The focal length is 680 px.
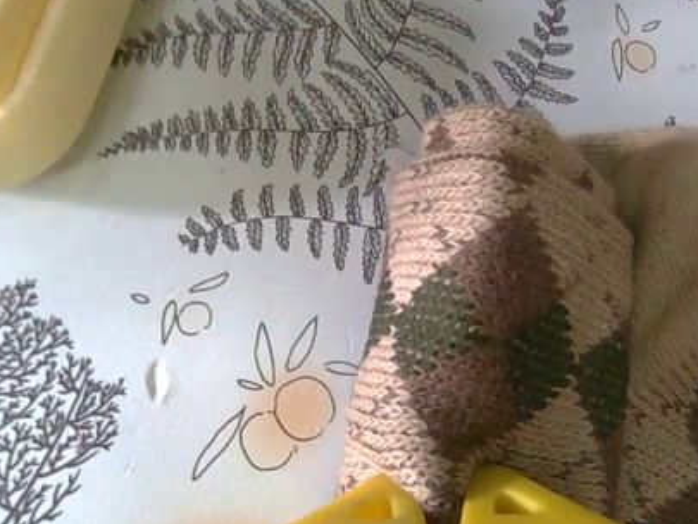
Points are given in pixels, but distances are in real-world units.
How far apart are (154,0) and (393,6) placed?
4.8 centimetres

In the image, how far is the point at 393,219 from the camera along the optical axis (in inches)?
3.99

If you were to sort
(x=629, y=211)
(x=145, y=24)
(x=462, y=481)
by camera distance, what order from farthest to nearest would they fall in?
1. (x=145, y=24)
2. (x=629, y=211)
3. (x=462, y=481)

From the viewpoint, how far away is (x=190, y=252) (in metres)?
0.124

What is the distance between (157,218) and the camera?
0.412ft

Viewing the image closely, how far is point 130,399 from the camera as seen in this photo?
11.7cm

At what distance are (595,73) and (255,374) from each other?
0.299 feet

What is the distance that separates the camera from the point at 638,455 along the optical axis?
0.103 meters

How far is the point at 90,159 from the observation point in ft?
0.422

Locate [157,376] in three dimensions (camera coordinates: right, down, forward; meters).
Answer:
(-0.032, 0.019, 0.118)

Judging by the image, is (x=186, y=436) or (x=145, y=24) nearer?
(x=186, y=436)

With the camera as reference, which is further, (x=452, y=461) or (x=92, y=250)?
(x=92, y=250)

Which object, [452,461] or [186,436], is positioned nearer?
[452,461]

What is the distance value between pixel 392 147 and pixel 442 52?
0.95 inches

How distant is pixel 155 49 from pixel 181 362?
6.1 cm

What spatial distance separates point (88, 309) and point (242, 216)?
3.0 cm

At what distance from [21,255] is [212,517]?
56mm

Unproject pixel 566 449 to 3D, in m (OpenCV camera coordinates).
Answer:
(0.030, 0.025, 0.089)

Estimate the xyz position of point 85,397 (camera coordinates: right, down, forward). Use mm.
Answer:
(-43, 22, 117)

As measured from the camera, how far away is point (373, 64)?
5.32 inches

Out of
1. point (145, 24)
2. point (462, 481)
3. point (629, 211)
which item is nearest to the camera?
point (462, 481)

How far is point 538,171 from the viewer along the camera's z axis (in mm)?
92

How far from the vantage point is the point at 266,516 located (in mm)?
112
